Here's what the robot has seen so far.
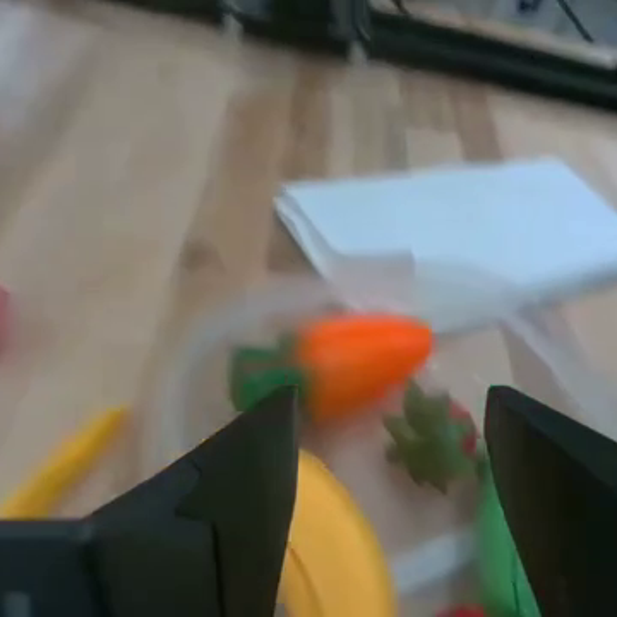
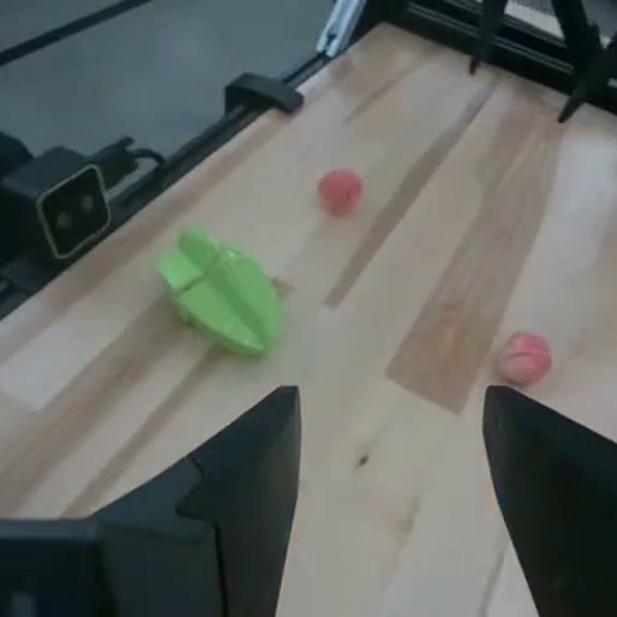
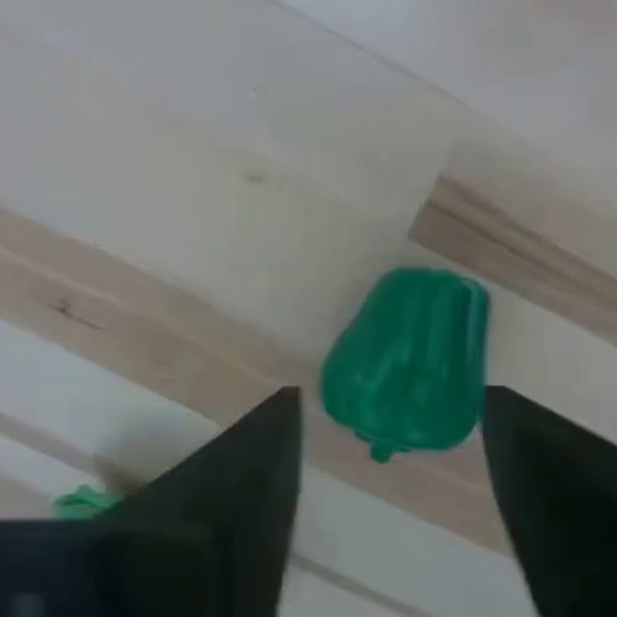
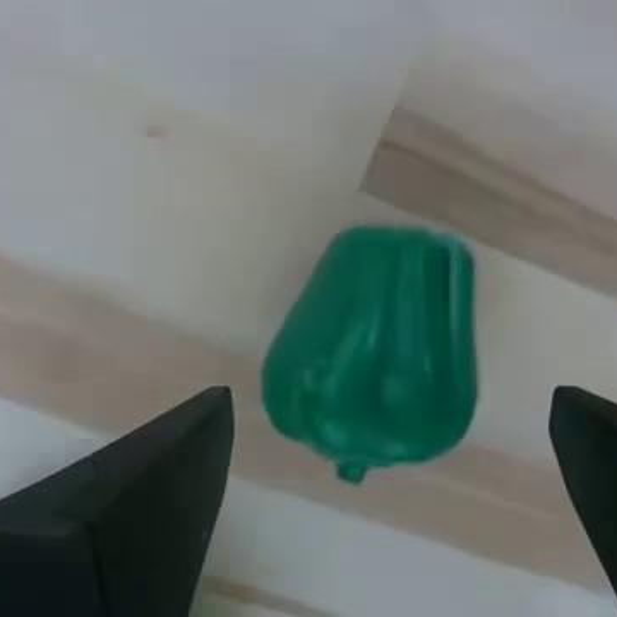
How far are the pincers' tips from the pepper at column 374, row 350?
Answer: 0.5 inches.
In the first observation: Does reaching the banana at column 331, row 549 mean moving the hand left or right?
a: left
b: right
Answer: a
